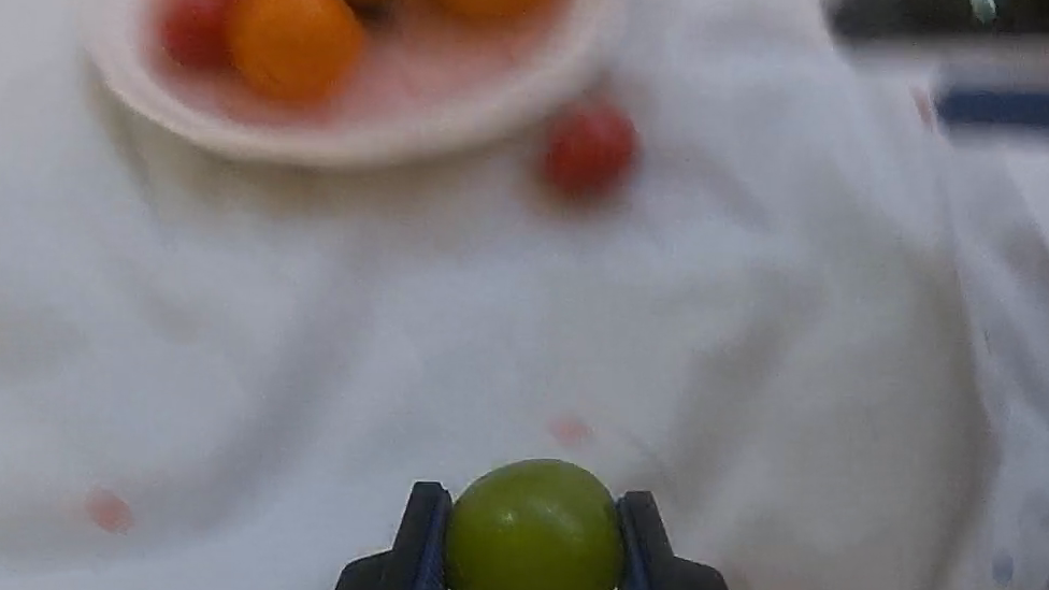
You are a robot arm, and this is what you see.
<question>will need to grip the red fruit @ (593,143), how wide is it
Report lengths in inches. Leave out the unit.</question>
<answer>1.1</answer>
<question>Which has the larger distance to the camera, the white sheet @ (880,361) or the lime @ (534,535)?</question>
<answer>white sheet</answer>
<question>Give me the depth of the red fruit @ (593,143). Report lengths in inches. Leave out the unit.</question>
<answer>7.7</answer>
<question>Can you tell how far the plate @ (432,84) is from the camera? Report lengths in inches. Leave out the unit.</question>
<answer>8.6</answer>
